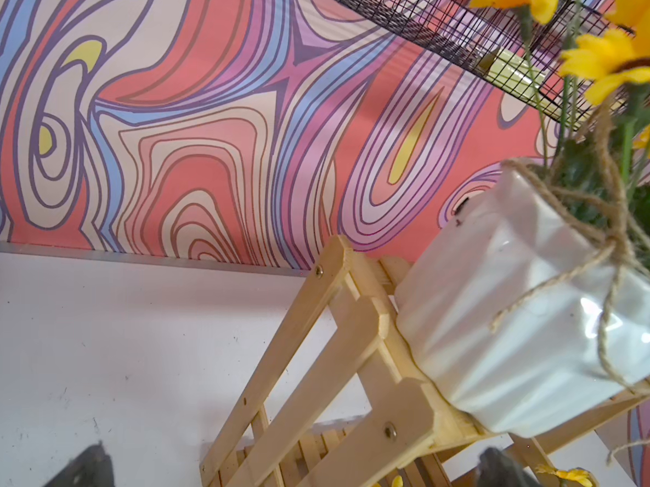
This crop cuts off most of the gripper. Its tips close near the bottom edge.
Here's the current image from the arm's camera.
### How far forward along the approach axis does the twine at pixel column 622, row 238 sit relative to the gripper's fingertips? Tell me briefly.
Something like 38 millimeters.

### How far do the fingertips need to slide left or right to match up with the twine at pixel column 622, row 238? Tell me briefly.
About 100 millimeters right, I think.

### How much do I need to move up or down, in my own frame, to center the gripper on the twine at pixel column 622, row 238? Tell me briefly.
That's 44 millimeters up, gripper frame.

